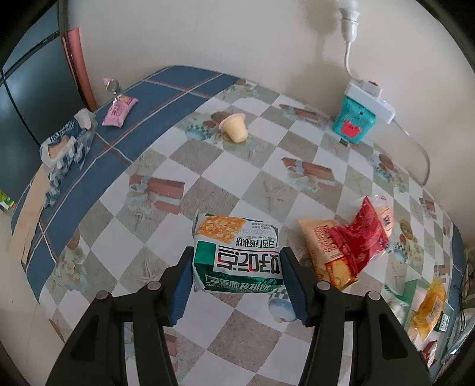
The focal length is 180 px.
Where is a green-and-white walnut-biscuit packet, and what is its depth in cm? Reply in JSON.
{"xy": [236, 252], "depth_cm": 10.4}
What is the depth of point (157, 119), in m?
0.312
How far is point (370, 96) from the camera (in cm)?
23.7
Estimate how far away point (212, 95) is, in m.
0.362
